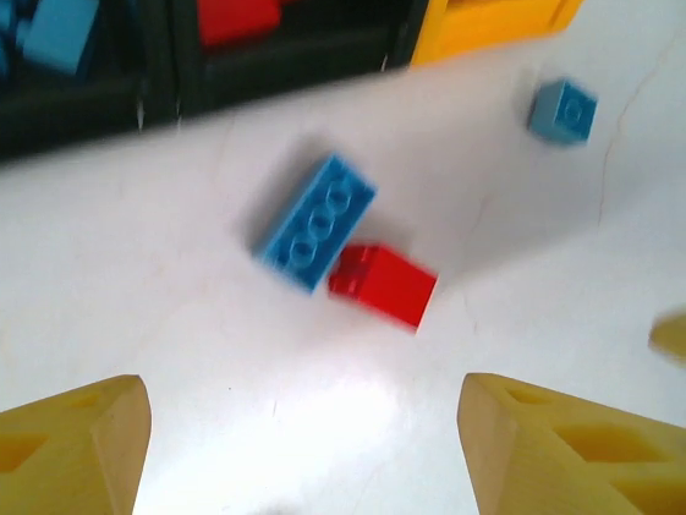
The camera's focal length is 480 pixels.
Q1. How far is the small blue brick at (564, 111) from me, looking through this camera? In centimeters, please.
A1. 29.9 cm

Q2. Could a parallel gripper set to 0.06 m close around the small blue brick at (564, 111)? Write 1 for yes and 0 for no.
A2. 1

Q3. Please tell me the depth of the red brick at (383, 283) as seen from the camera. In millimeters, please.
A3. 234 mm

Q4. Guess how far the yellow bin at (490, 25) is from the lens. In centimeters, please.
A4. 25.5 cm

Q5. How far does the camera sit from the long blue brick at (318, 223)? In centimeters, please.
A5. 23.8 cm

